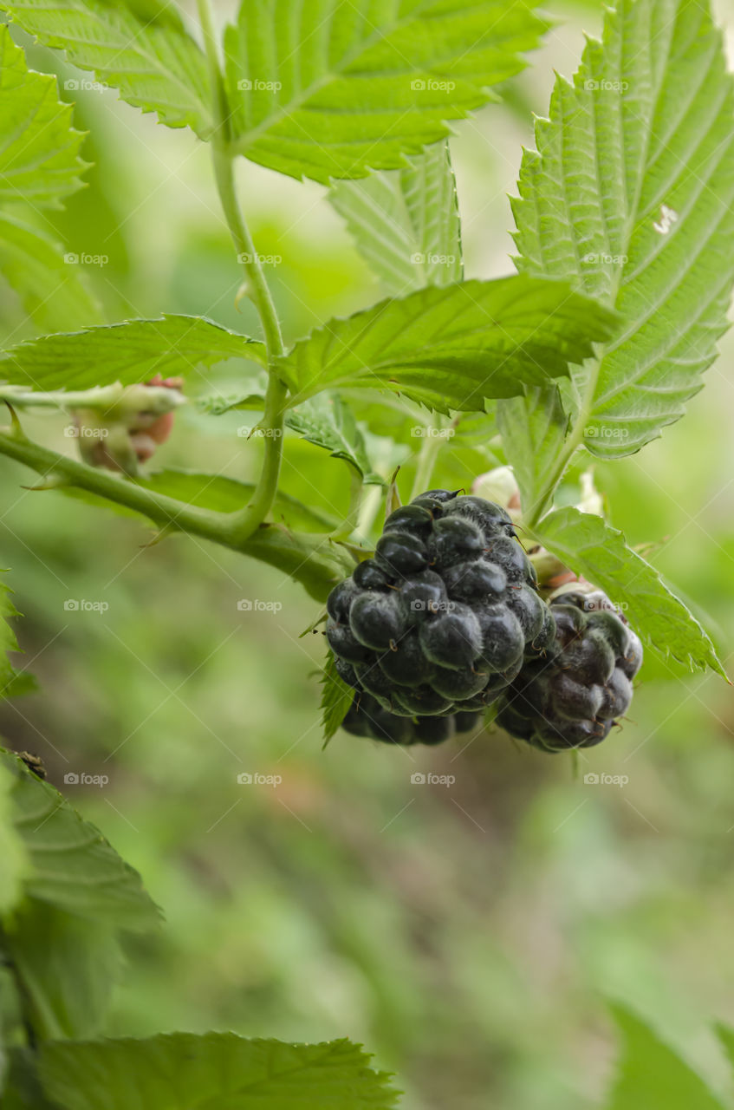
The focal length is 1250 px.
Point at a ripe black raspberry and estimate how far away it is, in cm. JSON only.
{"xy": [435, 618], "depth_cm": 8.2}
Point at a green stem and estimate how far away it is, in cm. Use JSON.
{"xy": [566, 450], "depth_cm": 8.7}
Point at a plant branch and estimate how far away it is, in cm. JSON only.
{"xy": [428, 455], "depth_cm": 10.2}
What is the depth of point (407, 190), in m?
0.100
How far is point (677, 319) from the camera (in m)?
0.084
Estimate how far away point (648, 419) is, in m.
0.086
